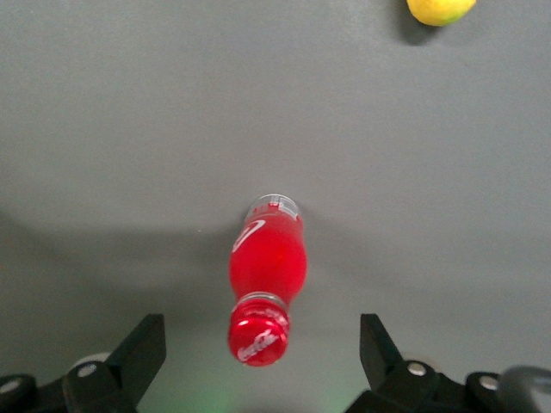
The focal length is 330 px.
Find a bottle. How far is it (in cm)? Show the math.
Pixel: (269, 253)
Opposite edges: (230, 280), (304, 280)
Apparent span = 304 − 230 = 74 px
Actual span ≈ 4.1 cm
Depth = focal length × actual span ÷ apparent span = 330 × 4.1 ÷ 74 = 18.3 cm
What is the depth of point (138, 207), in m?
0.319
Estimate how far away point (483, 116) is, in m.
0.302
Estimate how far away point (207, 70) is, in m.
0.289
